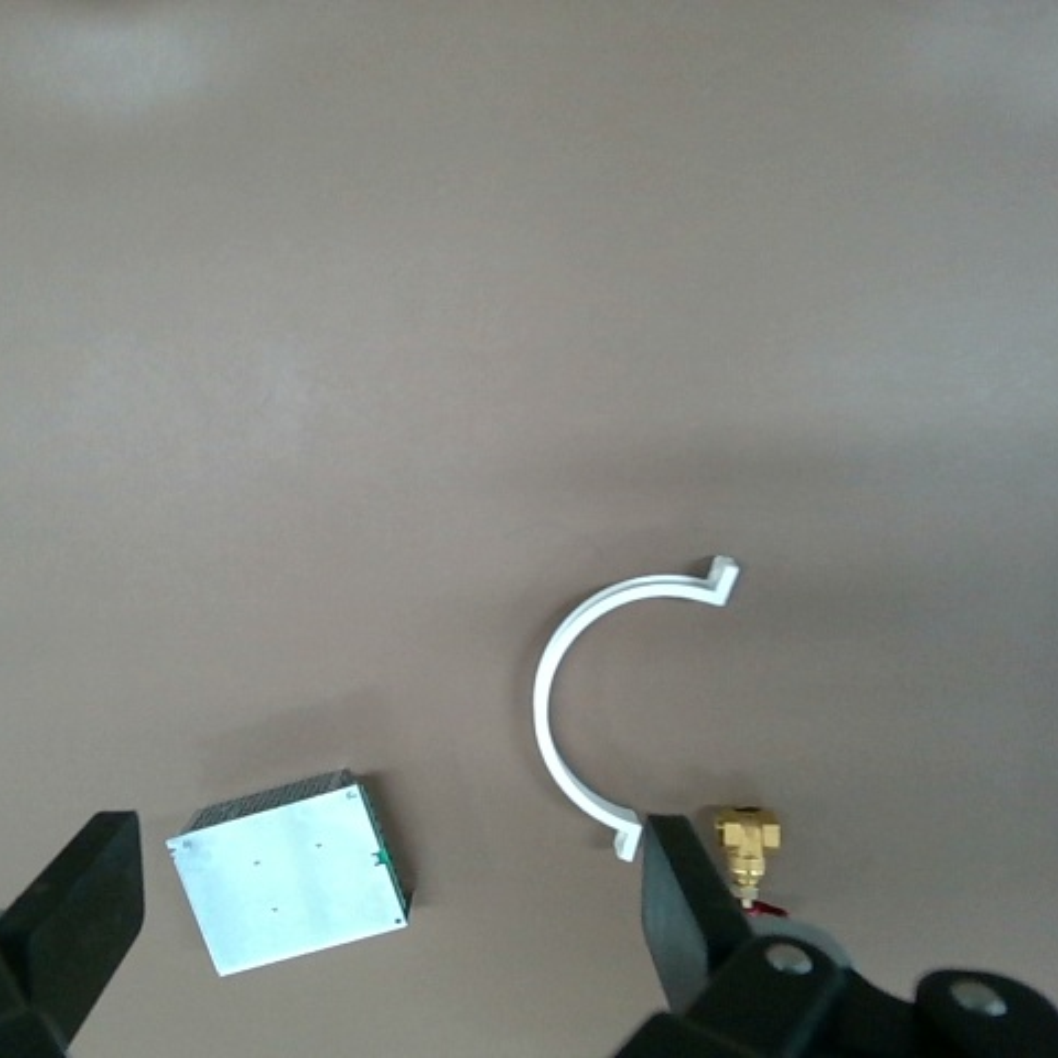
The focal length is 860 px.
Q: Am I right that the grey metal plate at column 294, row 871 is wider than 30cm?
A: No
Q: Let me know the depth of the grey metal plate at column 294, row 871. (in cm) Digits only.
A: 53.4
